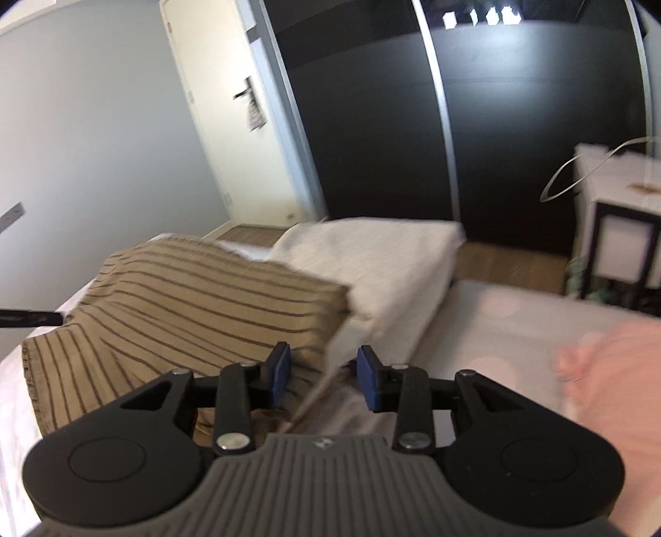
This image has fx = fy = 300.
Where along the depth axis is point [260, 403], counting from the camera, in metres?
Around 0.091 metres.
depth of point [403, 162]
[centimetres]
Around 145.1 centimetres.
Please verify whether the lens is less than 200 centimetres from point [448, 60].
Yes.
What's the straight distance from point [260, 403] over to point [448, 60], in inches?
Around 55.7 inches.
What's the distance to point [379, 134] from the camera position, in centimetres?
Around 143.1 centimetres.
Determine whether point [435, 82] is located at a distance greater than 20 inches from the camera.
Yes.
